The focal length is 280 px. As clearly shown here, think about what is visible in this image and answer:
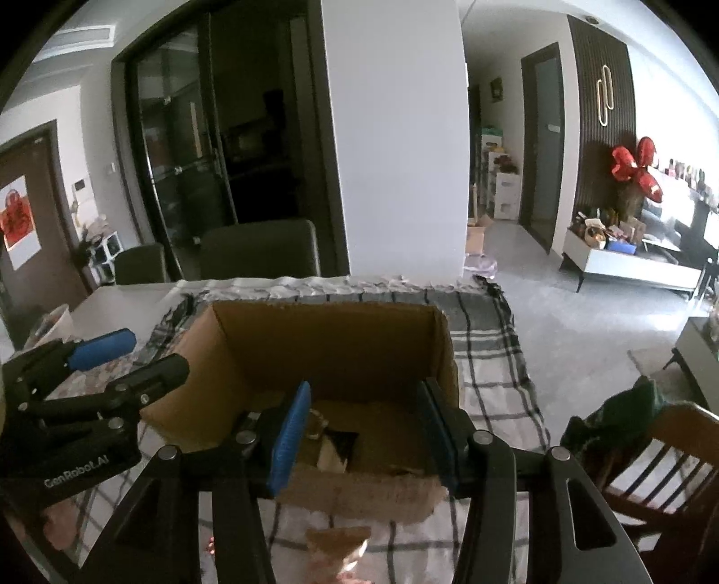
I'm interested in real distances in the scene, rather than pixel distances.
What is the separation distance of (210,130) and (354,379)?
162.8 cm

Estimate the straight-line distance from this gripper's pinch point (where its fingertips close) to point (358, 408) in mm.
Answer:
202

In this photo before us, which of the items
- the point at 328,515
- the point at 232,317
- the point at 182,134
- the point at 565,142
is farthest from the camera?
the point at 565,142

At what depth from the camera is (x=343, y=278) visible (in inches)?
23.14

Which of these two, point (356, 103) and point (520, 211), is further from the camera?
point (520, 211)

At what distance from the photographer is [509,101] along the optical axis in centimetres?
242.2

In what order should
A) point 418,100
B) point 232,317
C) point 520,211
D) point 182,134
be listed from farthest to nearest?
1. point 520,211
2. point 182,134
3. point 418,100
4. point 232,317

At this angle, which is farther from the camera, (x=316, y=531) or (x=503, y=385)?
(x=503, y=385)

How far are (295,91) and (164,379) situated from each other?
1.558m

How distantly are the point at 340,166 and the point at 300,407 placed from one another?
1.250 m

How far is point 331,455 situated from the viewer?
261 millimetres

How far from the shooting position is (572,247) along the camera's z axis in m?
1.687

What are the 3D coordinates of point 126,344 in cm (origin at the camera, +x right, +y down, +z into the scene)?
(-17.1, 2.5, 14.4)

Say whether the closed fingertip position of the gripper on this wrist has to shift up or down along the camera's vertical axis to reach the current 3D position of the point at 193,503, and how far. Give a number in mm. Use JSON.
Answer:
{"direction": "down", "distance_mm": 20}

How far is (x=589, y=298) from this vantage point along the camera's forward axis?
5.236 ft

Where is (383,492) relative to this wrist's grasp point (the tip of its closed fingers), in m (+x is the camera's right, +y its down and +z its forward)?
(0.010, 0.064, -0.001)

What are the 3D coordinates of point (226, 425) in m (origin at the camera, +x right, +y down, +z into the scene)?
(-0.160, 0.135, 0.274)

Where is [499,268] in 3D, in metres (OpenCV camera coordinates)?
(1.084, -0.327, 2.030)

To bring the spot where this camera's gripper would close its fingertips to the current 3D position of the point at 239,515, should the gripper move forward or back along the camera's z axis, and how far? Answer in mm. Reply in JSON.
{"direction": "back", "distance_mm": 83}

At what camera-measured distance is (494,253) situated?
89.45 inches

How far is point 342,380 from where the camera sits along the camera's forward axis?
0.296 meters

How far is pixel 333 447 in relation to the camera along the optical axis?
0.883 feet

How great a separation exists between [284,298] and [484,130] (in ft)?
12.775

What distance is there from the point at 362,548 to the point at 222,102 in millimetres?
1809

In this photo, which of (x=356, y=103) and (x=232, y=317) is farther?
(x=356, y=103)

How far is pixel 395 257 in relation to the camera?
54.46 inches

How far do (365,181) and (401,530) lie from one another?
1257mm
